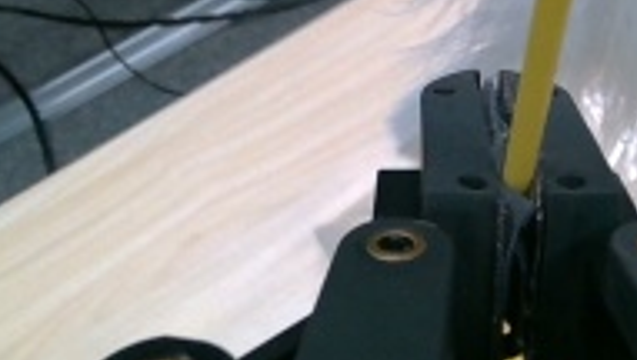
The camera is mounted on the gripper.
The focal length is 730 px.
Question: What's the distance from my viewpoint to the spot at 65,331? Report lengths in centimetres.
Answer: I'd estimate 49.0 centimetres.

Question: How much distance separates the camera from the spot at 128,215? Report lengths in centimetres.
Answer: Close to 51.2 centimetres.

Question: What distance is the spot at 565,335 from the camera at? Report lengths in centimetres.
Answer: About 8.4 centimetres.

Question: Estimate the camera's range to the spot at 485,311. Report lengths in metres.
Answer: The spot at 485,311 sits about 0.087 metres away.

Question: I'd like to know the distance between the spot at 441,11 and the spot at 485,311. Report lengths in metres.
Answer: approx 0.455 metres

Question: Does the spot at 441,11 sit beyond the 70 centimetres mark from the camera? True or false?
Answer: False.

